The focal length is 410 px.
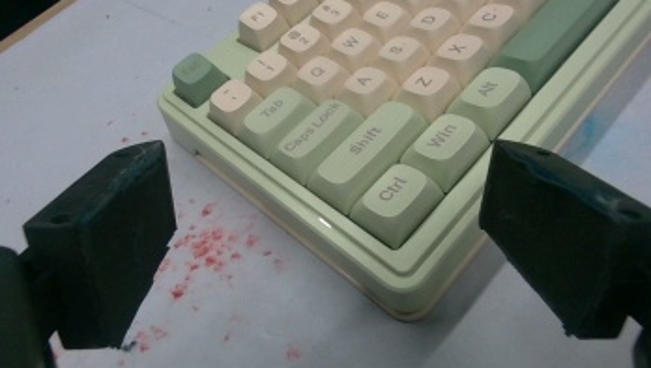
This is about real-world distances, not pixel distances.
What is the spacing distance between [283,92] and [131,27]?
0.21 metres

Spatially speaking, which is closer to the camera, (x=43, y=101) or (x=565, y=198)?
(x=565, y=198)

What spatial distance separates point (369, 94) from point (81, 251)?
0.10m

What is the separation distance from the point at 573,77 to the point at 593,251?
83 millimetres

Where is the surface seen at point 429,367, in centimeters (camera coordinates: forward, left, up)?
(11.3, -2.9, -5.1)

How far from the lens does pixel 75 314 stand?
6.8 centimetres

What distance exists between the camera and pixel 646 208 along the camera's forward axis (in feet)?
0.23

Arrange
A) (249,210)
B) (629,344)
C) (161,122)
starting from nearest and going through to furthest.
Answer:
(629,344) < (249,210) < (161,122)

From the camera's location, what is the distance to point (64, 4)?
1.383 ft

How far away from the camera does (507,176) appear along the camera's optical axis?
9.2 cm

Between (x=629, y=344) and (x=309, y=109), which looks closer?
(x=629, y=344)

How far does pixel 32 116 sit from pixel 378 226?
0.26 m

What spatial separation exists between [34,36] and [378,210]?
374mm

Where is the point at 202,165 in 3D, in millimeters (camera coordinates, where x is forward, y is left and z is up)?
(186, 57, 9)

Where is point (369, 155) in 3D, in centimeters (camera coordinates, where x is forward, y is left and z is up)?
(12.5, -1.3, 0.9)

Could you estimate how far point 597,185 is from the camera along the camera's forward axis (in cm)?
7.7

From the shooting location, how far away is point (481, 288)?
0.12 m

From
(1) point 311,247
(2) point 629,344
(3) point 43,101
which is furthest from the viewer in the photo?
(3) point 43,101

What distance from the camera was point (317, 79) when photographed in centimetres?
15.1

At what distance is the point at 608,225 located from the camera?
0.07m

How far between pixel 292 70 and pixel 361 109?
0.04m

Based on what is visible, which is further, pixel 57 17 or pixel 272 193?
pixel 57 17

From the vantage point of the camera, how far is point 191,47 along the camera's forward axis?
0.26 m
